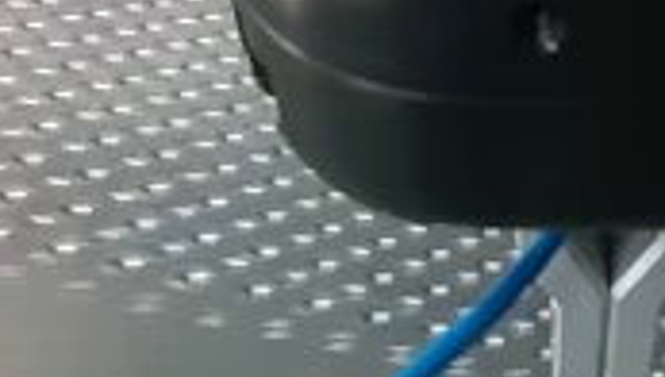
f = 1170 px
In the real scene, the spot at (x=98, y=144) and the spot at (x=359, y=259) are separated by 9.9 cm, point to point.
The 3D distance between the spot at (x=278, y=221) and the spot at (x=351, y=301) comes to 4.4 cm.
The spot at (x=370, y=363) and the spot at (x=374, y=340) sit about 1.1 cm from each other.
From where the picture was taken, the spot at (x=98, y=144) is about 42.8 cm away.
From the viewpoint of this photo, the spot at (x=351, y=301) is 38.7 cm away.
